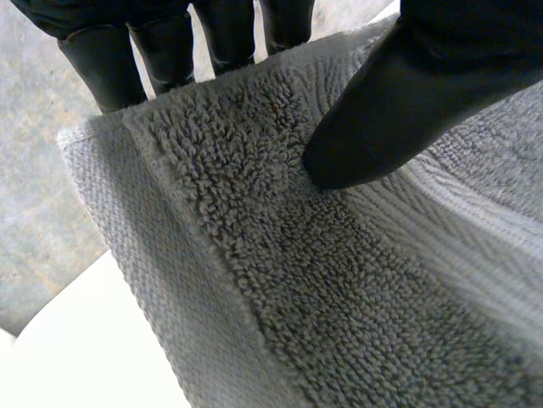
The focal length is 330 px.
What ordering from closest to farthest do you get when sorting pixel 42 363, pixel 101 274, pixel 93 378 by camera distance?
pixel 93 378, pixel 42 363, pixel 101 274

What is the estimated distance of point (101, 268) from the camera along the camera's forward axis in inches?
19.96

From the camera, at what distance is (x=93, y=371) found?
290mm

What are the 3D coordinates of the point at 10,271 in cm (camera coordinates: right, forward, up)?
(-40.3, 50.8, -10.0)

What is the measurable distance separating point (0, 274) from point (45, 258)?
0.061 metres

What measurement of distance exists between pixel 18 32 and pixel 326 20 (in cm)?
52.6

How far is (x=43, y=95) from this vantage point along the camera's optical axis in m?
0.486

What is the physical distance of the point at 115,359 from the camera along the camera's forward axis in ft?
0.921

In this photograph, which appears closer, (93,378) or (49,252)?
(93,378)

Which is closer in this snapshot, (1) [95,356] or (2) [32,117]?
(1) [95,356]

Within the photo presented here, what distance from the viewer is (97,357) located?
0.304 metres

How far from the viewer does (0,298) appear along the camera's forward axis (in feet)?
1.670

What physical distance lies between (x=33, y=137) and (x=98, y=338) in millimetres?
337

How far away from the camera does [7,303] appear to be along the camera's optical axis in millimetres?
514

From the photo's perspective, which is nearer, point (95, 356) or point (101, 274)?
point (95, 356)

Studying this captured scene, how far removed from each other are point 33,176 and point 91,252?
0.147m

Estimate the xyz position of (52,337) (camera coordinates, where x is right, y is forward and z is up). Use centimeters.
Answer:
(-27.4, 41.1, -16.2)

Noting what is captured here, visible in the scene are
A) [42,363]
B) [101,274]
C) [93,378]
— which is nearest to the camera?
[93,378]

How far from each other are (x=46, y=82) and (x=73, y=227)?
0.223 meters

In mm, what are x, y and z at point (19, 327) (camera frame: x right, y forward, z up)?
(-401, 523, -191)

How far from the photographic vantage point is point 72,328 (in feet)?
1.282

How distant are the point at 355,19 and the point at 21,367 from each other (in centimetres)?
81.8

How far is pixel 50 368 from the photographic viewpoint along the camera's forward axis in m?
0.347
